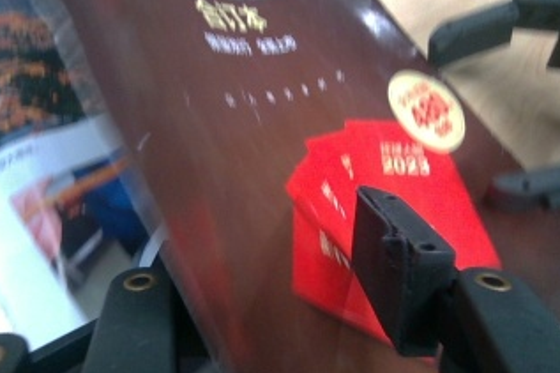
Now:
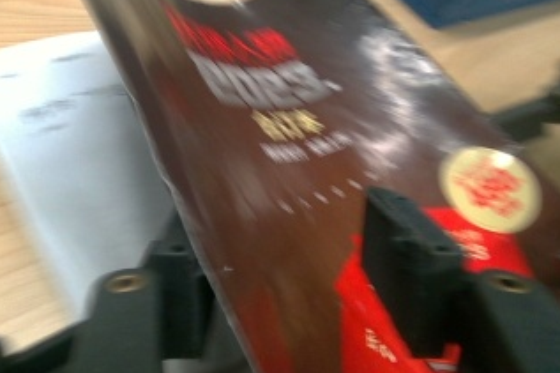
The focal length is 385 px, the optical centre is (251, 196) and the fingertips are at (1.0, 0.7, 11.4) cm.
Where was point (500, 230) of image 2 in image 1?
[437, 149]
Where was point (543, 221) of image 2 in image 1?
[468, 143]
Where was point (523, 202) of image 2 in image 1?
[452, 124]
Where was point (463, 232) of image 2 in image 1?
[408, 148]
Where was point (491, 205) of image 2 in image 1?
[429, 125]
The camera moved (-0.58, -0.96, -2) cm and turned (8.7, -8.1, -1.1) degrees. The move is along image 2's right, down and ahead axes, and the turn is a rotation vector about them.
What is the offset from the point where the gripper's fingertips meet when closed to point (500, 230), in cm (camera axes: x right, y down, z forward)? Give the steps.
In image 1: (437, 149)
Lens distortion: small
With the camera's turn undone = (437, 149) rotated by (-8.7, 8.1, 1.1) degrees = (508, 211)
Parallax in y = 211 − 230 = -19 px
Pixels from centre = 211 − 196 = 15 px
Depth = (focal length × move down − pixels from centre × move ahead) / parallax = (385 × (-0.96) − 15 × (-2)) / (-19) = (-369.6 − (-30)) / (-19) = -339.6 / (-19) = 17.9 cm
Right of the camera = (x − centre x) × depth / focal length = (500 − 251) × 17.9 / 385 = 11.6 cm
Down from the camera = (y − centre y) × depth / focal length = (230 − 196) × 17.9 / 385 = 1.6 cm
From the fingertips = (right, down, depth) − fingertips = (11.6, 1.6, 17.9) − (1.0, 0.7, 11.4) = (10.6, 0.9, 6.5) cm
Would closing now pinch that exact spot? no
